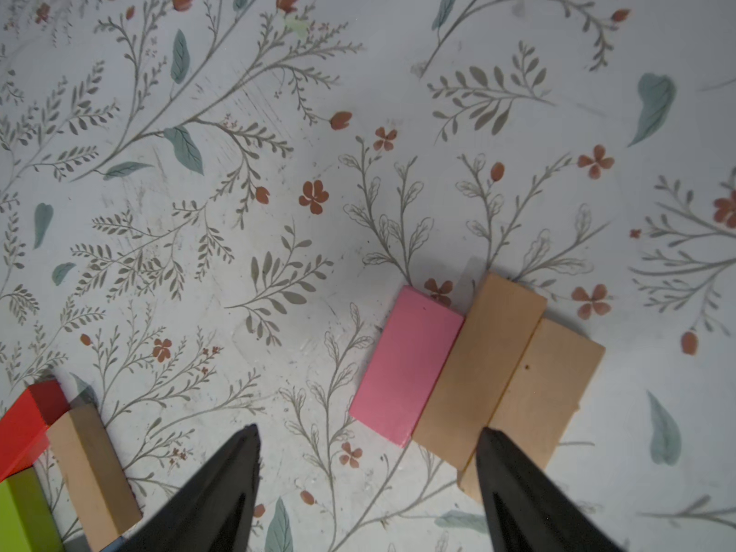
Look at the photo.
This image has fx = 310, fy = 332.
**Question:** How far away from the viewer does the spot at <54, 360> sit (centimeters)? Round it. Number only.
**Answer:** 22

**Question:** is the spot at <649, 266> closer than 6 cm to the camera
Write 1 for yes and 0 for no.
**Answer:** 0

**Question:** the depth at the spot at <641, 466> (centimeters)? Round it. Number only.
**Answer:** 12

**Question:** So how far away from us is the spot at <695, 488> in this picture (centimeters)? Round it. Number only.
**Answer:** 12

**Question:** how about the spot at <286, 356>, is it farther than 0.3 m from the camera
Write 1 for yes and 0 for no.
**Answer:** 0

